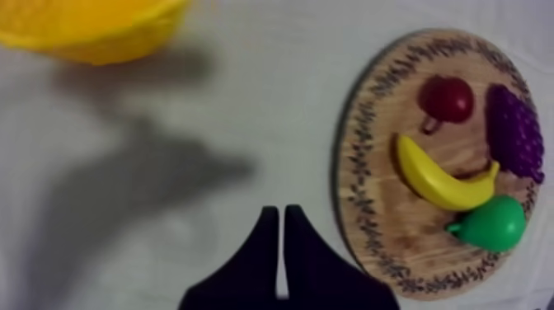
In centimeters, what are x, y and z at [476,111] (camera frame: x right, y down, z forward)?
(24.5, -5.6, 33.4)

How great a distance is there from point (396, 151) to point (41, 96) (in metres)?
0.386

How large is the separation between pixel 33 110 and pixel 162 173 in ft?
0.555

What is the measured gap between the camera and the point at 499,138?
31.9 centimetres

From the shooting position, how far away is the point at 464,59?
321mm

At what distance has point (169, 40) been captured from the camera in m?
0.288

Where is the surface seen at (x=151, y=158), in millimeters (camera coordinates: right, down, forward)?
(-120, 2, 289)

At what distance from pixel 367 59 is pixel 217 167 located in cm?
18.9

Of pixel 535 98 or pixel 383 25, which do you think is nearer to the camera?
pixel 383 25

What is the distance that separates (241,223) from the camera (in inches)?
11.92

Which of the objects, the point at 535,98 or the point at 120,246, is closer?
the point at 120,246

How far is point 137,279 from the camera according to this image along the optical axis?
0.946 feet

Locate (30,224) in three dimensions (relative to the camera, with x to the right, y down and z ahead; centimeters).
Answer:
(-27.3, 7.5, 27.0)

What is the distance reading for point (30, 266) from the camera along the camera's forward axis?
269 millimetres

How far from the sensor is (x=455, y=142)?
331mm

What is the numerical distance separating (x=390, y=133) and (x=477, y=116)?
0.135 meters

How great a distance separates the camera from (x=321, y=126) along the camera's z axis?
12.24 inches

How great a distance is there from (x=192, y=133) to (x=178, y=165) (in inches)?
1.29

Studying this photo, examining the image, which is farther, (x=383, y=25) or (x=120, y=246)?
(x=383, y=25)

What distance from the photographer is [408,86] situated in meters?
0.312

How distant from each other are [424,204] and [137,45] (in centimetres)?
32.6
